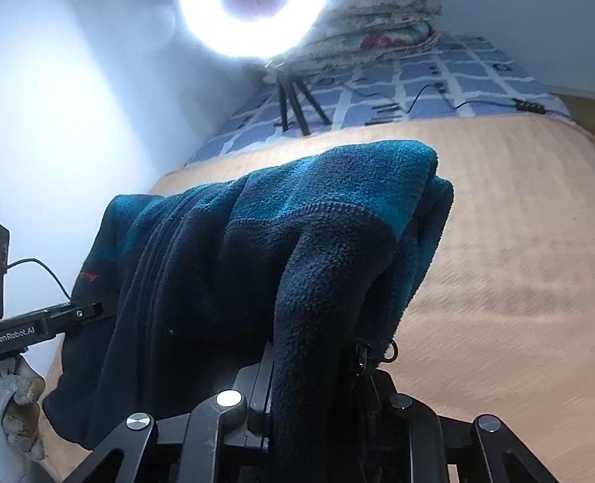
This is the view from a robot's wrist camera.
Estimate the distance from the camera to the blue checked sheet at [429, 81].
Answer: Maybe 67.0 cm.
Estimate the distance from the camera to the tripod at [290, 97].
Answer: Maybe 63.1 cm.
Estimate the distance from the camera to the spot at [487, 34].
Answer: Maybe 109.2 cm.
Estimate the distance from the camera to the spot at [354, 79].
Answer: Maybe 82.7 cm.
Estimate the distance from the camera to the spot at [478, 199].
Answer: Maybe 33.2 cm.
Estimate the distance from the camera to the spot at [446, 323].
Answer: Maybe 24.6 cm.
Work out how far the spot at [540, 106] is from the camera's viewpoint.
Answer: Maybe 44.1 cm.
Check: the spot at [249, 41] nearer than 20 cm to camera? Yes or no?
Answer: no
